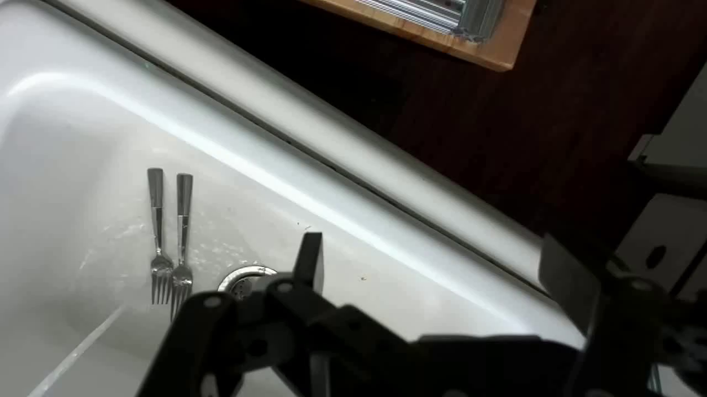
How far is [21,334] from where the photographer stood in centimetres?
51.7

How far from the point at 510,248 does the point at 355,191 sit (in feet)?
0.546

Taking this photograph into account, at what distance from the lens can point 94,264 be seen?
551 millimetres

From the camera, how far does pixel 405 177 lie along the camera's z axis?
385mm

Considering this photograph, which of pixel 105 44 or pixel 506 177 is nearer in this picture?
pixel 105 44

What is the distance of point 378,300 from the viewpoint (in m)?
0.604

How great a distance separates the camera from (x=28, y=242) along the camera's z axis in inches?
18.74

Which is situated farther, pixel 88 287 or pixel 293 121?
pixel 88 287

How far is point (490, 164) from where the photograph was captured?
4.759 ft

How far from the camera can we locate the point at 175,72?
35.0 centimetres

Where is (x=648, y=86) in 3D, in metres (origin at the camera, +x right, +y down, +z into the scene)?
(1.038, -0.406, 1.439)

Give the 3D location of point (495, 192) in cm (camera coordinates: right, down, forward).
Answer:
(50.8, -3.0, 147.5)

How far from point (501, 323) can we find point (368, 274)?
213mm

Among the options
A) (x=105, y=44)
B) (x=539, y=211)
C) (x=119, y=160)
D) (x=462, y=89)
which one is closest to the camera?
(x=105, y=44)

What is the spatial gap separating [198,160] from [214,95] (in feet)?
0.677

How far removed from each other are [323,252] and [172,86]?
1.041 feet

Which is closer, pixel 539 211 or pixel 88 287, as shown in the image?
pixel 88 287

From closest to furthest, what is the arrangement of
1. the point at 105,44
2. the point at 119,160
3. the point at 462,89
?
the point at 105,44 < the point at 119,160 < the point at 462,89

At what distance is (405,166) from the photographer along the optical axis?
0.387 meters

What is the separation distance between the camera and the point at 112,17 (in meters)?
0.327

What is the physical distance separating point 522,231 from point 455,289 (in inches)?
3.59

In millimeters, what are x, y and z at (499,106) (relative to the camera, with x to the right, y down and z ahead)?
(498, -326, 1409)

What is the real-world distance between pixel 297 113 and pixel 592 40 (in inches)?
55.90
